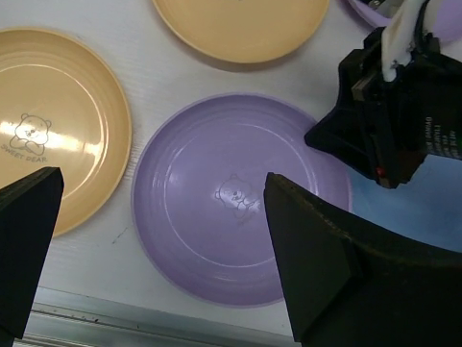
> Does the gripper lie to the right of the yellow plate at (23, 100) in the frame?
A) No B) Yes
B) Yes
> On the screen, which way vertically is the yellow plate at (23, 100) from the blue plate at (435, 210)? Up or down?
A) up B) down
A) up
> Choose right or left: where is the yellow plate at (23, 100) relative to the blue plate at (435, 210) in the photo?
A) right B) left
B) left
